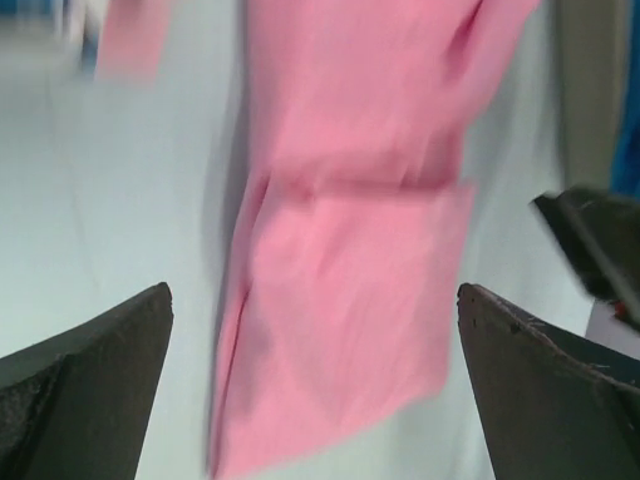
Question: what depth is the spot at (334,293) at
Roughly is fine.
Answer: 30 centimeters

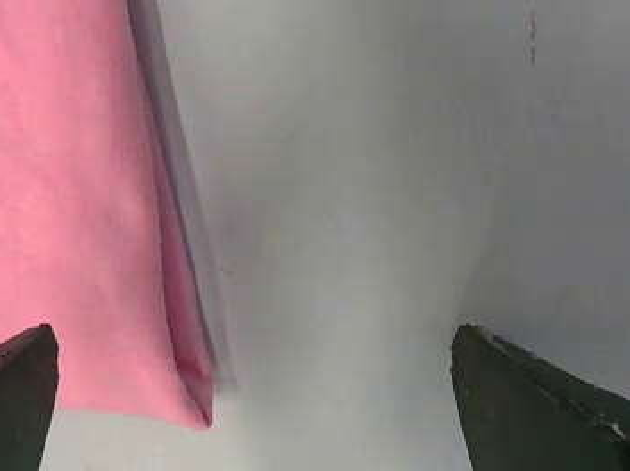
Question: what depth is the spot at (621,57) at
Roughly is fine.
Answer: 13 centimeters

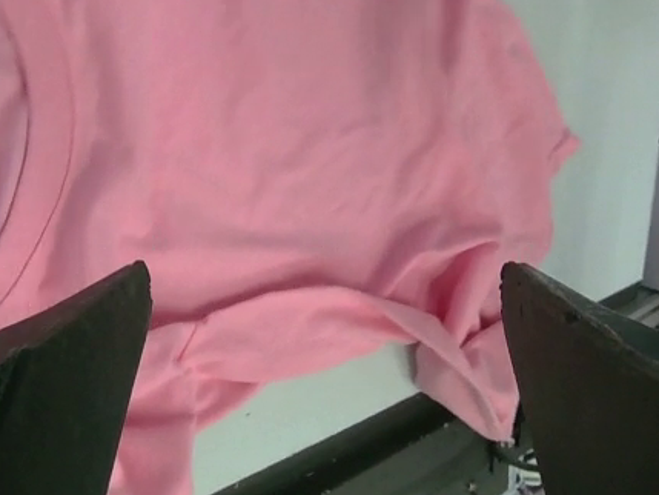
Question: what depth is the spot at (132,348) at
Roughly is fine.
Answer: 14 centimeters

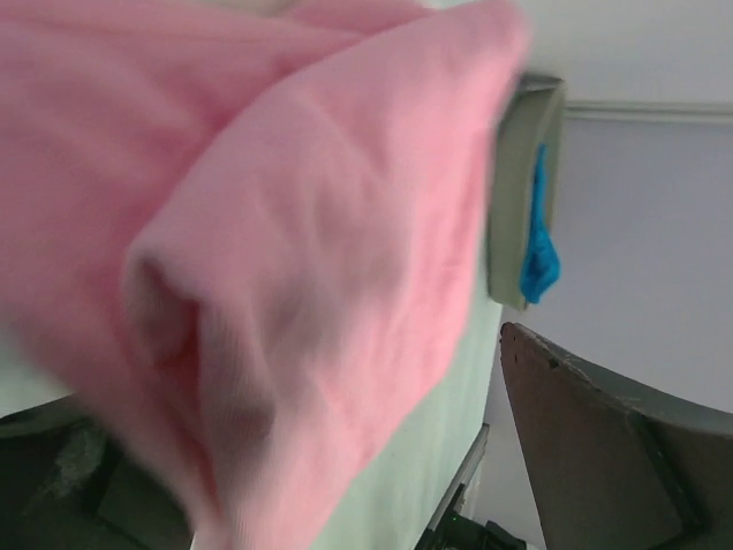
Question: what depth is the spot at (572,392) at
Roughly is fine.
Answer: 10 centimeters

